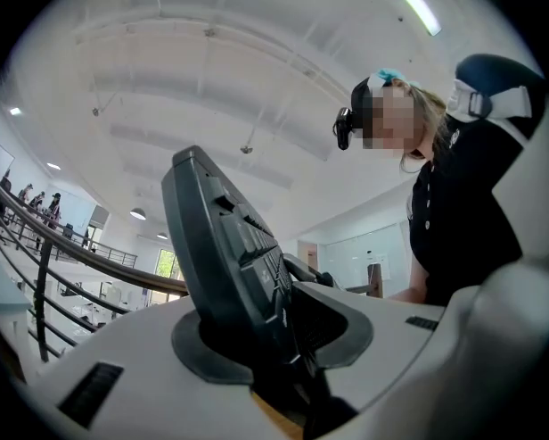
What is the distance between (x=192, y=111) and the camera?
1946 millimetres

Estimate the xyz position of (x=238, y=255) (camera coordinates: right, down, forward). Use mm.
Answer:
(-18, 18, 65)

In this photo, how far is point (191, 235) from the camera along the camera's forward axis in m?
0.056

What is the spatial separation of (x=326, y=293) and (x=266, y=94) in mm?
2786

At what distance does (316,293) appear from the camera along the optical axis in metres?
0.088

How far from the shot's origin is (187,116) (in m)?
2.022

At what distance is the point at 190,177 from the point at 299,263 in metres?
0.252

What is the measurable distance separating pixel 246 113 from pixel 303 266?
2.859 metres

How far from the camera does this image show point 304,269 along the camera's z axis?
0.848 feet

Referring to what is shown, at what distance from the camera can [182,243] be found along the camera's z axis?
0.055m

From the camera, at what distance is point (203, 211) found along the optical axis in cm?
5.6

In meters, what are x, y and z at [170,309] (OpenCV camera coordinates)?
(-0.063, 0.054, 0.060)

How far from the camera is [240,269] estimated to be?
6.3 cm

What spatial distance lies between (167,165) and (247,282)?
449.1cm

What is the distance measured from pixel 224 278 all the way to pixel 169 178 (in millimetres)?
57

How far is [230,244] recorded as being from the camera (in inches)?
2.47

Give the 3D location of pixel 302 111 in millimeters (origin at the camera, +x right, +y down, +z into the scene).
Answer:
(520, -1993, 2048)

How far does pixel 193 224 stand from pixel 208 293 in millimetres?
33
